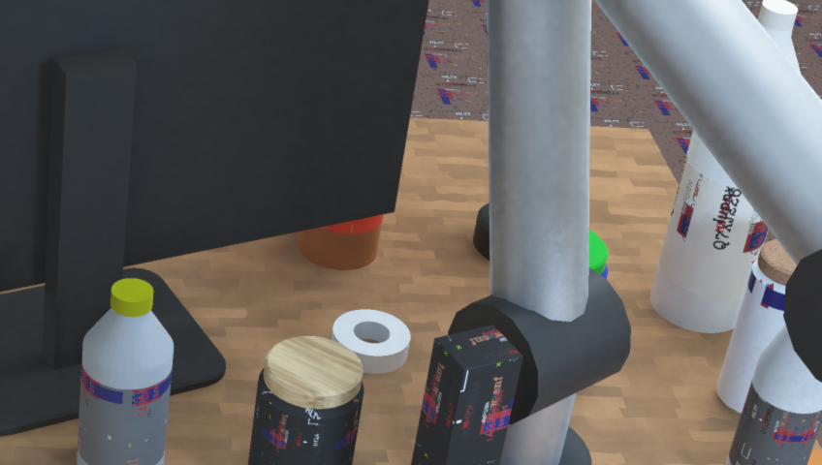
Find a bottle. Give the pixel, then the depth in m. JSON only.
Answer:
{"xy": [125, 382], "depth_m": 1.251}

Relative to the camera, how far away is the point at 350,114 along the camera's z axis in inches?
57.37

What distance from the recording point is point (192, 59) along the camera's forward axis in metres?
1.341

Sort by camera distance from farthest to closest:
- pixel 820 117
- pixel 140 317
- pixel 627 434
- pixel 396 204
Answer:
pixel 396 204, pixel 627 434, pixel 140 317, pixel 820 117

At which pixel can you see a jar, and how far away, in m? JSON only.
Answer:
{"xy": [307, 404], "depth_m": 1.252}

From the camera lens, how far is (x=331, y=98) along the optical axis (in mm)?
1436

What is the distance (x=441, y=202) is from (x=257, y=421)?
1.607ft

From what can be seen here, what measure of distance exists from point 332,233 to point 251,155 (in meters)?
0.176

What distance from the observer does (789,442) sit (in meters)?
1.330

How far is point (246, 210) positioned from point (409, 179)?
0.331 meters

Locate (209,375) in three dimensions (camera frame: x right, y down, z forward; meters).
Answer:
(-0.165, 0.117, 1.421)

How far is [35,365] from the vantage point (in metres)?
1.400

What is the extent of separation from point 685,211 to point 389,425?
13.59 inches

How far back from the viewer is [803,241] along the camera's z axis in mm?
1029

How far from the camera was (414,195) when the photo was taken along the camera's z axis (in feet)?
5.671

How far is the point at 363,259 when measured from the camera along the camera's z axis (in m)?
1.601

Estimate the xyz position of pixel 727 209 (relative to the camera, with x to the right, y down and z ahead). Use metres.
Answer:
(0.278, -0.020, 1.525)

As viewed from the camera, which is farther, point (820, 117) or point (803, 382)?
point (803, 382)
